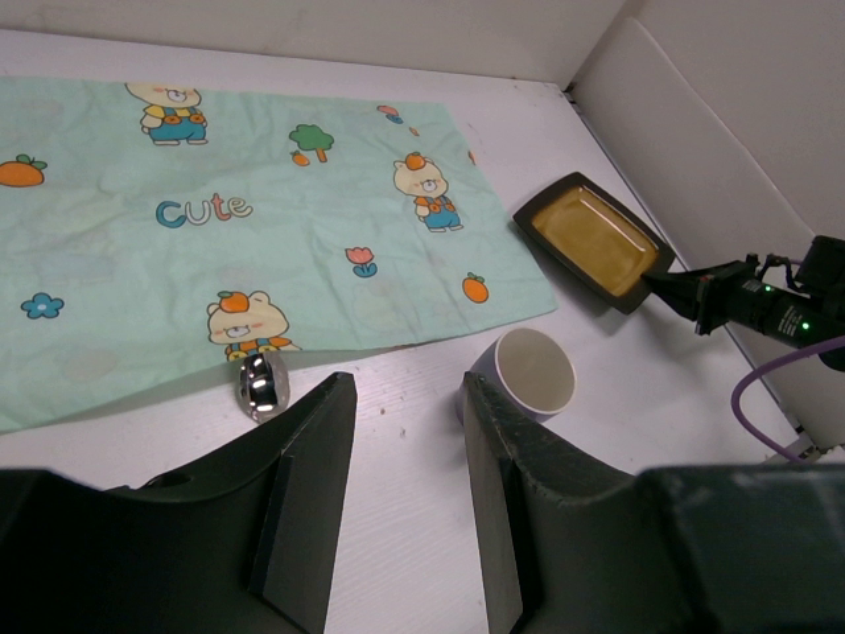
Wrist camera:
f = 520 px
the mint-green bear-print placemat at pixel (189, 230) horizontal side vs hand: left
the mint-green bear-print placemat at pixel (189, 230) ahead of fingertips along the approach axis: 0.293 m
